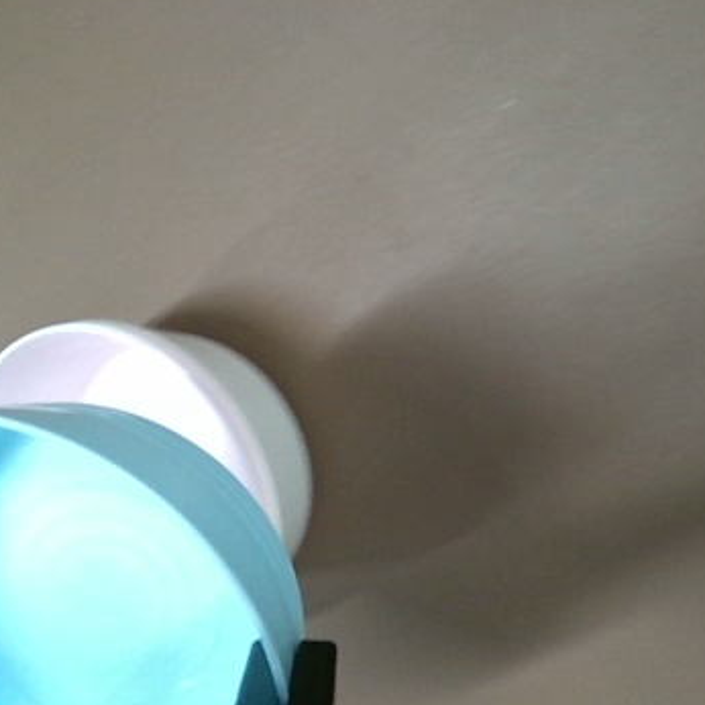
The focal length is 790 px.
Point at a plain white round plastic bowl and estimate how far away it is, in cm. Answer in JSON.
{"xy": [178, 380], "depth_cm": 25.0}
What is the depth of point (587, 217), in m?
0.220
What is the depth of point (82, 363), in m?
0.263
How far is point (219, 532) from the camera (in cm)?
14.0
